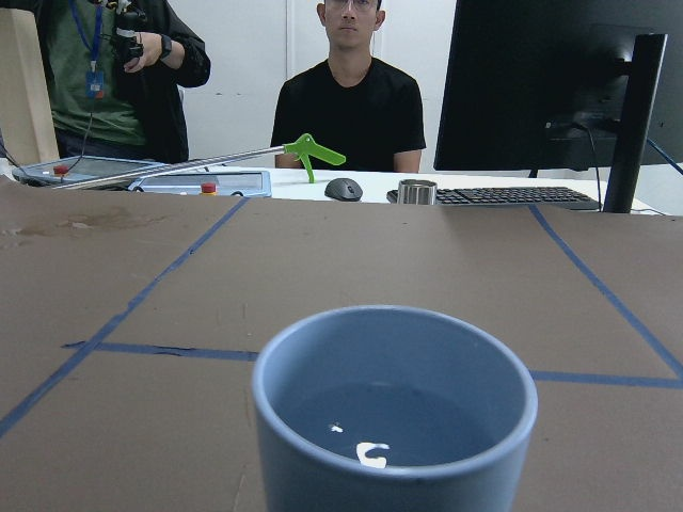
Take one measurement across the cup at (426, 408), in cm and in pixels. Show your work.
Physical size ≈ 7.3 cm
Edges: (255, 408), (536, 408)
Size in pixels = 536 - 255 = 281 px
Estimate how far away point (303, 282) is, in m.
0.449
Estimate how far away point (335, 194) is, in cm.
109.3
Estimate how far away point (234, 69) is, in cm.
246.3
